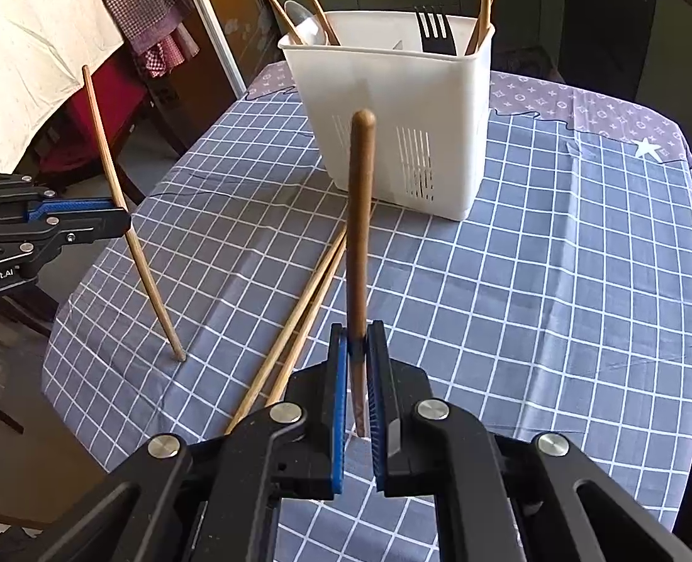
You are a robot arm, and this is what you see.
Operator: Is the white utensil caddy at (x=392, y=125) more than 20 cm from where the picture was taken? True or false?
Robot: true
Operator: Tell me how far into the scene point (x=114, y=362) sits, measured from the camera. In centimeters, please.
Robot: Close to 31.5 cm.
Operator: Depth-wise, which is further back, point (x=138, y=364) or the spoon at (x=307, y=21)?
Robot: That would be point (x=138, y=364).
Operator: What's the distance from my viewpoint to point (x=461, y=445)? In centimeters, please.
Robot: Maybe 6.9 cm.
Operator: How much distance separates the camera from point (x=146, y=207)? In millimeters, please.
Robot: Somewhere near 421 mm.
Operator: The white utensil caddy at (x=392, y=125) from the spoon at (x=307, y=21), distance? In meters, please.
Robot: My estimate is 0.109 m.
